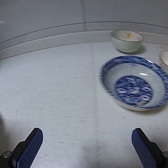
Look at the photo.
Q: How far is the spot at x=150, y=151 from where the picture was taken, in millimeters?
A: It's about 66 millimeters away.
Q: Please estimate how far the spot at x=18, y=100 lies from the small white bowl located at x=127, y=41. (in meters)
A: Around 0.389 meters, point to point.
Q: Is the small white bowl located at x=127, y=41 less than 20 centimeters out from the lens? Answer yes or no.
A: no
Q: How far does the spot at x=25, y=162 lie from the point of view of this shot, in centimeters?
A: It's 6.6 centimeters away.
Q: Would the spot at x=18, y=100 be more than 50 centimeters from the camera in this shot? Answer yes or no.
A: no
